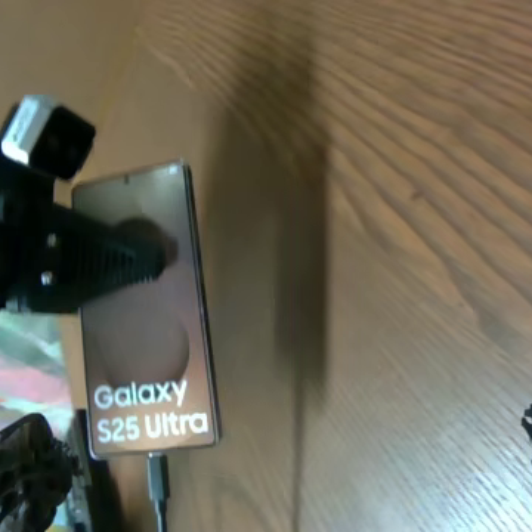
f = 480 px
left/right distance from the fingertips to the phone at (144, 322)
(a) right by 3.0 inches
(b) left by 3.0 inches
(b)
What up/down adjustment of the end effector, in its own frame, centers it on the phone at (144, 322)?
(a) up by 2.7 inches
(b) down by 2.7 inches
(b)
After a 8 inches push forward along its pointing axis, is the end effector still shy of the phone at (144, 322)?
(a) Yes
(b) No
(b)
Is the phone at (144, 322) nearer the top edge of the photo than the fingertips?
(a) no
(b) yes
(b)
